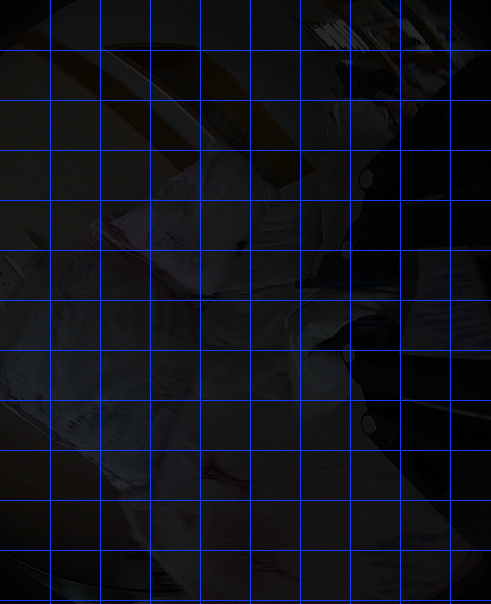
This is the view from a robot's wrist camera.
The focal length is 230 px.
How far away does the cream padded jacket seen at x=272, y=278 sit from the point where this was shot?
0.342 metres
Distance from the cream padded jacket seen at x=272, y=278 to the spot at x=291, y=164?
1.783 metres
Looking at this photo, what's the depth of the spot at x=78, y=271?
0.390 metres
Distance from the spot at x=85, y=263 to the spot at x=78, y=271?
0.027 metres
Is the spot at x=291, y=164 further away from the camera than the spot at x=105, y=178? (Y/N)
Y
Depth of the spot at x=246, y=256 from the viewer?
0.419 metres
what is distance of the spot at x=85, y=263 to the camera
0.408 metres
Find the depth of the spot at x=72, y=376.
0.319 metres
